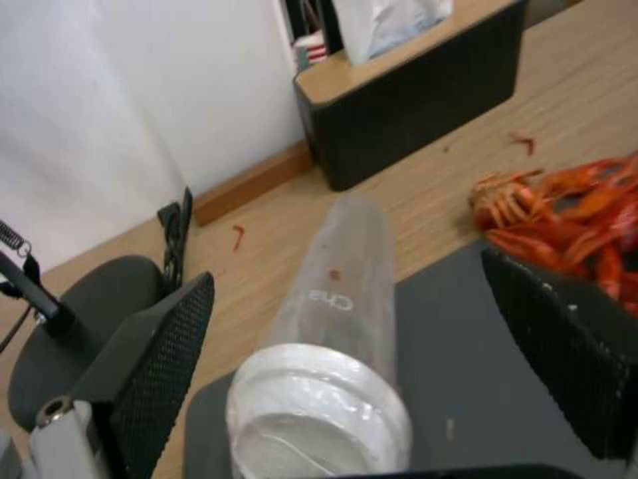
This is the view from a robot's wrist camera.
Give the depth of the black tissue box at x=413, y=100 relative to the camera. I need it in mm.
336 mm
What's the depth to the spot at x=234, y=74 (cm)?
33.1 cm
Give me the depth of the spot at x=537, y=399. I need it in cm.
18.9 cm
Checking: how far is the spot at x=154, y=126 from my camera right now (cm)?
37.3 cm
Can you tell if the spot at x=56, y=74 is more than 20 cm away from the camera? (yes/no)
yes
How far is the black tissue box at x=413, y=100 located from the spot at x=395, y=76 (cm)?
2.9 cm
